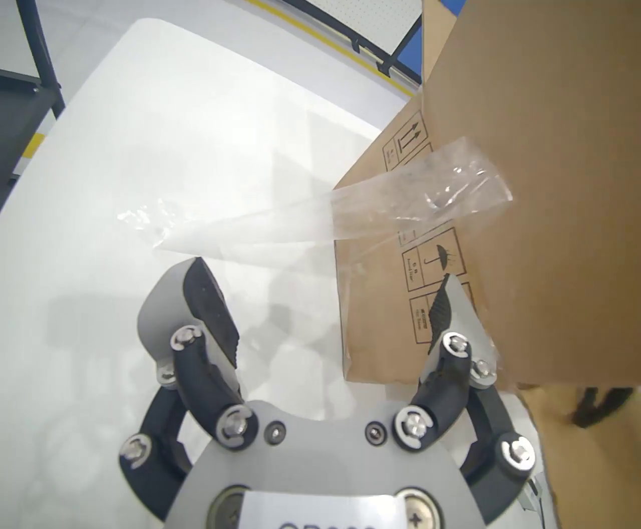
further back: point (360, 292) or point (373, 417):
Point (360, 292).
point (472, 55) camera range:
14.5 centimetres.
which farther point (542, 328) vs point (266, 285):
Point (266, 285).
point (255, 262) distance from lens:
24.1 centimetres.
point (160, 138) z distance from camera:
23.7 centimetres.
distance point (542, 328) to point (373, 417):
10.0 centimetres.
